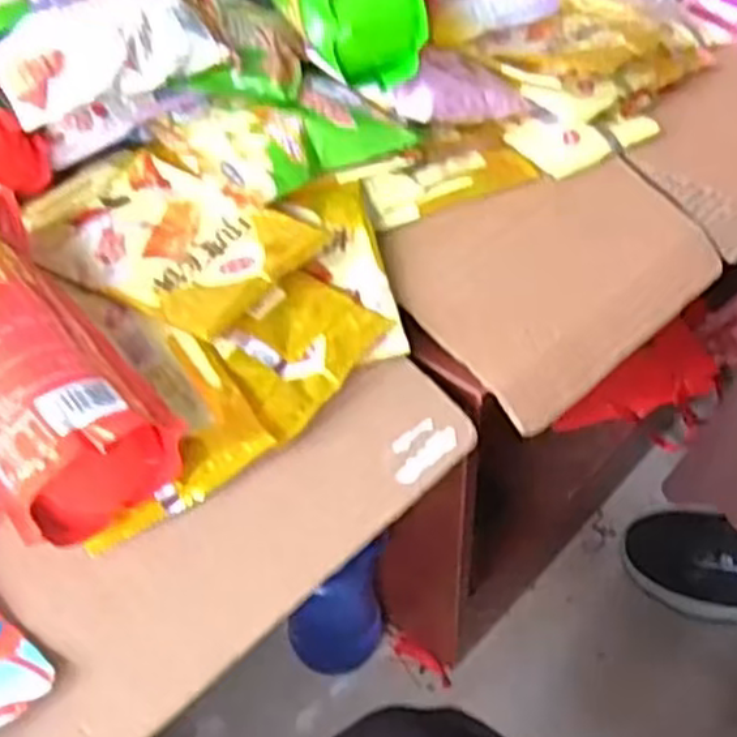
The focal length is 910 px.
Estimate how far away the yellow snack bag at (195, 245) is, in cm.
53.6
